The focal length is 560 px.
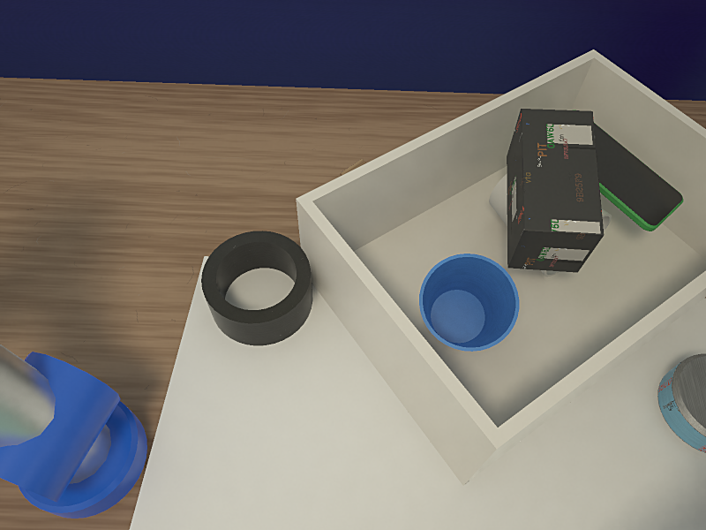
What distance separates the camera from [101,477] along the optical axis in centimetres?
44.6

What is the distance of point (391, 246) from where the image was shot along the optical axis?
1.996 feet

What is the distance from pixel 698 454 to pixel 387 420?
0.277 m

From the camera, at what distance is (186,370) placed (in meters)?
0.530

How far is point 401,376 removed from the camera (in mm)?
480

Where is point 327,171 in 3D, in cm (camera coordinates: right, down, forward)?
(-3.0, -11.2, 67.1)

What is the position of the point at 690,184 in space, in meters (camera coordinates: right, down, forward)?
(0.349, -0.084, 0.580)

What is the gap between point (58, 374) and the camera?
1.283 feet

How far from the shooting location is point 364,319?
49.1 cm

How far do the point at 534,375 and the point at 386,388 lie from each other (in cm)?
14.2

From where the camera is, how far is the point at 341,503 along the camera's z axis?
1.542 ft

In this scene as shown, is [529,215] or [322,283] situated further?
[322,283]

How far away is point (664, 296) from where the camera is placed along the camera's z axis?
582 millimetres

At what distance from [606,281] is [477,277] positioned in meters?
0.169

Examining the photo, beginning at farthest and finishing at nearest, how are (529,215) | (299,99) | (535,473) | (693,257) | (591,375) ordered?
(299,99) > (693,257) > (535,473) > (529,215) > (591,375)

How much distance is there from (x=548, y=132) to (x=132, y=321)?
0.432 metres

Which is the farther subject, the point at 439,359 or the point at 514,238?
the point at 514,238
